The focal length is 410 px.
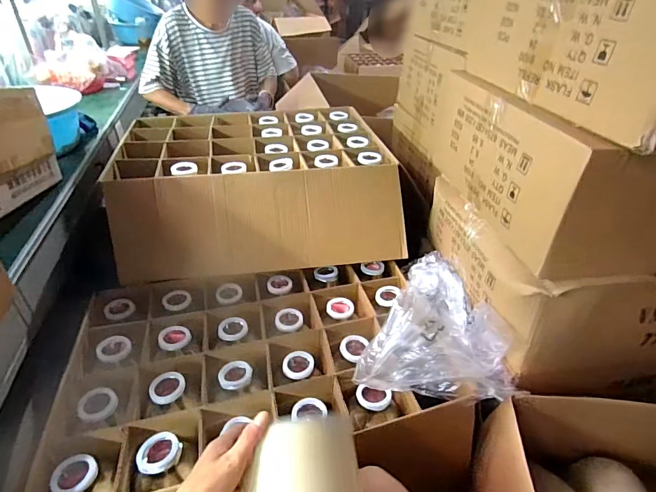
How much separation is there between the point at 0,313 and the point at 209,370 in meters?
0.32

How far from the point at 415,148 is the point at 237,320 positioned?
0.73 meters

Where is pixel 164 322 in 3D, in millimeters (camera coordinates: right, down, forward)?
(-312, 145, 784)

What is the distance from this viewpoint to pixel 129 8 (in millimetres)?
2367

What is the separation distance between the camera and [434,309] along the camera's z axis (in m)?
0.83

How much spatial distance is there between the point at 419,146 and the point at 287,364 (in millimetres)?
736

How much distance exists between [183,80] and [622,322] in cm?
141.4

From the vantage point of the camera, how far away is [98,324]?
0.78 meters

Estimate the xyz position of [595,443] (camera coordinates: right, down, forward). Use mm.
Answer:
(659, 486, 1015)

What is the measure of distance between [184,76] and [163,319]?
973 mm

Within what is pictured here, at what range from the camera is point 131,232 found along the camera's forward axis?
0.84 meters

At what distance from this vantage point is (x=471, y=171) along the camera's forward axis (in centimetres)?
78.0

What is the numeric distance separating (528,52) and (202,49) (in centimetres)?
110.3

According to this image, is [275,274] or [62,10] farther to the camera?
[62,10]

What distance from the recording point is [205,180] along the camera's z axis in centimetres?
87.2

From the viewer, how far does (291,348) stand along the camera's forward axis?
30.00 inches

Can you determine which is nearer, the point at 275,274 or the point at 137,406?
the point at 137,406

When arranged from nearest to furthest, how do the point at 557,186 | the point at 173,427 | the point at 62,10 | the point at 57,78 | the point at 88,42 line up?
the point at 557,186, the point at 173,427, the point at 57,78, the point at 88,42, the point at 62,10

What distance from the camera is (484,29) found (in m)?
0.79

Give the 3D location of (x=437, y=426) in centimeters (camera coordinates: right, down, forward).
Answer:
(20.1, 33.1, 75.5)

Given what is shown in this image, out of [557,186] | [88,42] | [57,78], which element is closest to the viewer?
[557,186]

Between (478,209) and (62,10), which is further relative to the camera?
(62,10)

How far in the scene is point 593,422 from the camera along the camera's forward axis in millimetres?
1016
